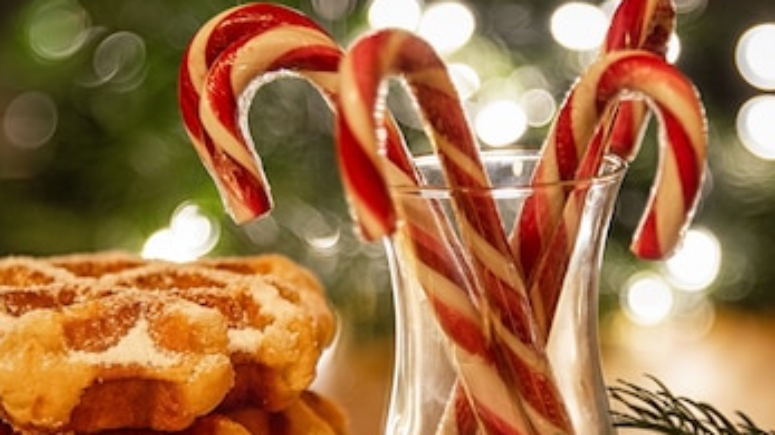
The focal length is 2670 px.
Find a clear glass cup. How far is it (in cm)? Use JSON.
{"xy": [441, 371], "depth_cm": 60.7}
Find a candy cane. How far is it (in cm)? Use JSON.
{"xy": [561, 181], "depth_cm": 58.9}
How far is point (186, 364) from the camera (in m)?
0.54
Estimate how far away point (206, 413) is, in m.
0.56
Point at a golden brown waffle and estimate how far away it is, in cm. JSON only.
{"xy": [106, 342], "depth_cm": 54.6}
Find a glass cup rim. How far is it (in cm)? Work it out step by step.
Position in the image: (505, 188)
Edge pixels: (391, 184), (626, 168)
Size in pixels = sqrt((626 - 391)^2 + (184 - 168)^2) = 236 px
Actual size: about 5.3 cm
Depth = focal length * actual size / size in pixels = 2670 * 5.3 / 236 = 60.0 cm
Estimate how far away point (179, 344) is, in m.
0.55
